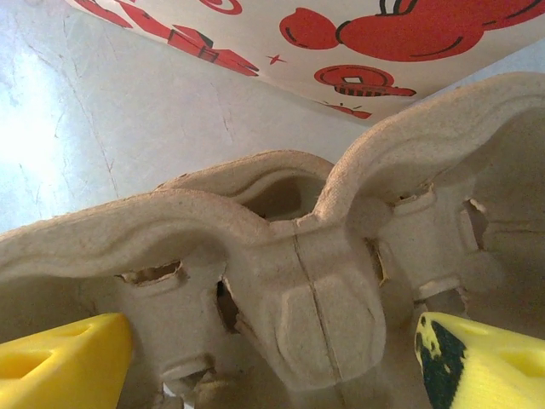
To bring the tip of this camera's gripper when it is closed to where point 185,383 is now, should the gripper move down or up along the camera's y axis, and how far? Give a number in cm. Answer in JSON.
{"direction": "down", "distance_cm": 3.6}

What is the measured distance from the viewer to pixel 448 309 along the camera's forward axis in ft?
0.469

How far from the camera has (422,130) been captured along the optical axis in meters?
0.099

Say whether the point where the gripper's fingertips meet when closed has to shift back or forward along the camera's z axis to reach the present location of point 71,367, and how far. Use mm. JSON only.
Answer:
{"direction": "back", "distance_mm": 25}

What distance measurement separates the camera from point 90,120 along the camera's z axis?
0.212 meters

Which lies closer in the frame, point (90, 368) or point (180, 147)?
point (90, 368)

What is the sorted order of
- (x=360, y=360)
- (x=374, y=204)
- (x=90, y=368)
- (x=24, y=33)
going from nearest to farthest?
(x=90, y=368)
(x=360, y=360)
(x=374, y=204)
(x=24, y=33)

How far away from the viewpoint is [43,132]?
0.211 meters

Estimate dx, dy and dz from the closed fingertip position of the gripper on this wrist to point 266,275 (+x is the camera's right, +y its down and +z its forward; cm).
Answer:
(-0.2, -1.5, 0.3)

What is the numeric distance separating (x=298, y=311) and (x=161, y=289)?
0.060 meters

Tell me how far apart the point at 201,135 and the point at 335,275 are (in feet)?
0.501

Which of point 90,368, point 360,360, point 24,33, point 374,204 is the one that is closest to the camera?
point 90,368

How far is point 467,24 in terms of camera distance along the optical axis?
91 millimetres

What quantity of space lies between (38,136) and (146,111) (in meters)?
0.070

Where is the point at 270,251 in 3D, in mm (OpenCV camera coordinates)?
(1, 13, 96)

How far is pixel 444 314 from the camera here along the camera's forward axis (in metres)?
0.087

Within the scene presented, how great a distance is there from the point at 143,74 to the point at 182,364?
174 millimetres

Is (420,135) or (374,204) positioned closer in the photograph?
(420,135)

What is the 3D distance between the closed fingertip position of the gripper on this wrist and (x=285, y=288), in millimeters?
12

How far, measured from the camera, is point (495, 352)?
0.068 meters

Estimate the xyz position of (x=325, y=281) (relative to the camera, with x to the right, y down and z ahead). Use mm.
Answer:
(16, 22, 95)

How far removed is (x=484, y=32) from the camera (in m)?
0.094

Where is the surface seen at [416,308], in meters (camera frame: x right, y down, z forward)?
(0.062, 0.043, 0.140)

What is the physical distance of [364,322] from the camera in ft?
0.318

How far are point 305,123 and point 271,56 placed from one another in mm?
86

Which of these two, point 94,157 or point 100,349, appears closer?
point 100,349

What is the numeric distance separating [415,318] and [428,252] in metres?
0.028
